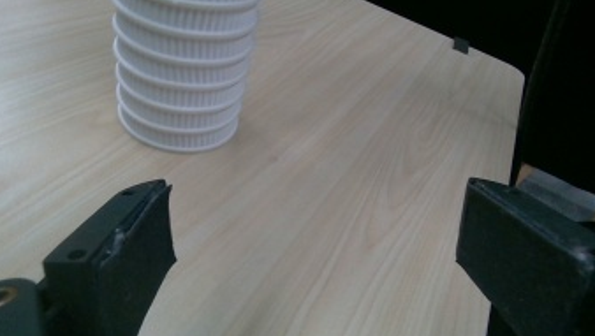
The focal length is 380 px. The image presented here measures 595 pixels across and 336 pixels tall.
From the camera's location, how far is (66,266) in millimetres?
62

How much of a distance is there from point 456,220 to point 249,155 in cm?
14.3

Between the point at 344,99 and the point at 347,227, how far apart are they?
0.143 meters

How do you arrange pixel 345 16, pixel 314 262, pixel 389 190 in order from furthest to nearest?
pixel 345 16 > pixel 389 190 > pixel 314 262

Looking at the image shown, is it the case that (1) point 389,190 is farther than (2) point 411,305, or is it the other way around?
(1) point 389,190

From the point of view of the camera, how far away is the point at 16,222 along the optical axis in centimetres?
17.1

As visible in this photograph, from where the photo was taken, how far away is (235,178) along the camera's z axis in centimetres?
22.9

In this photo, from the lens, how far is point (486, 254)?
87mm

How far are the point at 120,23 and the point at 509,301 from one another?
19.9 cm

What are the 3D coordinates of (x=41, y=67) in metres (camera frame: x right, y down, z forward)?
(-0.178, -0.070, 0.256)

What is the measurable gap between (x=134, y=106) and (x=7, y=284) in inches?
6.63

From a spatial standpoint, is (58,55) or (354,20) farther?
(354,20)

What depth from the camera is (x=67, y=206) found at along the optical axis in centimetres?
18.4

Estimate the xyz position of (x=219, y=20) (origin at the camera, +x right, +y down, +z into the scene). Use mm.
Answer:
(-38, -72, 185)

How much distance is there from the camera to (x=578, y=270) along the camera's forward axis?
0.064m

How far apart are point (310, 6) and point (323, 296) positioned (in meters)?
0.396

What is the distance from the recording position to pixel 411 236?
0.234 metres

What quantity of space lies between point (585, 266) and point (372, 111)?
0.275 meters

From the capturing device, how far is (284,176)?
242 millimetres

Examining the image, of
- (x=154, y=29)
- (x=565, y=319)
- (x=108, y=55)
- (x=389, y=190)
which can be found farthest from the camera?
(x=108, y=55)

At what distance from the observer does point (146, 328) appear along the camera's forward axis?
0.154m

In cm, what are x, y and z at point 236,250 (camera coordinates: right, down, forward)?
(-3.1, 4.2, 19.3)
